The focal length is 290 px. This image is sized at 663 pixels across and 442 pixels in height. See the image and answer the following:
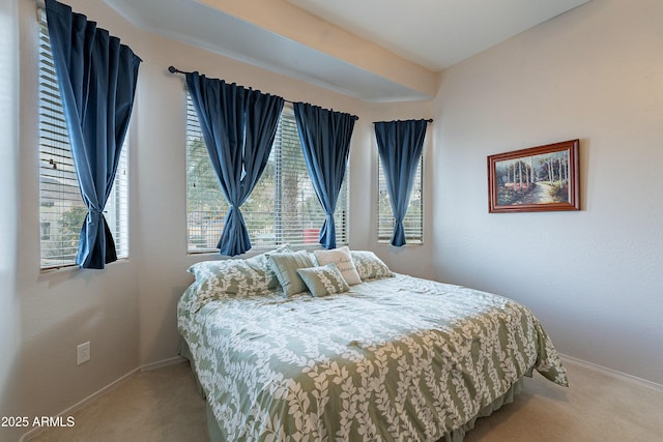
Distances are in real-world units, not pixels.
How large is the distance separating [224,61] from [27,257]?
2.13m

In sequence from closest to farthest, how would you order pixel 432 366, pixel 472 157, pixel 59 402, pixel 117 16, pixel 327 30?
1. pixel 432 366
2. pixel 59 402
3. pixel 117 16
4. pixel 327 30
5. pixel 472 157

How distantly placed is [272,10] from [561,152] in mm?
2737

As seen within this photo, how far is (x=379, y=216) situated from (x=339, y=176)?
0.79 metres

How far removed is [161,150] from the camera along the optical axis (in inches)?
97.0

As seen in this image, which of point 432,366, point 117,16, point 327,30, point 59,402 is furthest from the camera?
point 327,30

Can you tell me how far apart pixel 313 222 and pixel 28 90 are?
2.40 m

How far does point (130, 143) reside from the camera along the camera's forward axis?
230cm

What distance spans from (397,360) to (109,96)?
8.09 ft

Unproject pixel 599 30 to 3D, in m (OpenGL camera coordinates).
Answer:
(2.18, 1.55, -2.38)

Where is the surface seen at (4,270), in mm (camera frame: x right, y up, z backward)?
(-1630, -248, -1458)

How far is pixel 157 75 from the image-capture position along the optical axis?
2441 mm

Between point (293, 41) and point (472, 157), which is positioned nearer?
point (293, 41)

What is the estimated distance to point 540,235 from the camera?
108 inches

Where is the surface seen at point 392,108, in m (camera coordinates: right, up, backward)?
(0.77, 1.43, -3.71)

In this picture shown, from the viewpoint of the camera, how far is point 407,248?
12.2 feet

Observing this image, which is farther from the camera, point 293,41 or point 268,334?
point 293,41

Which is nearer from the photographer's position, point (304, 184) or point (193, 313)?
point (193, 313)

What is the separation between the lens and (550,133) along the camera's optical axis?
2654mm

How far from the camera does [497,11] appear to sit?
254 centimetres

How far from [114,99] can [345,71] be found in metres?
2.05

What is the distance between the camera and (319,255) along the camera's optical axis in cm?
269

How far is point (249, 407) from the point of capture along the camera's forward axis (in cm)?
115
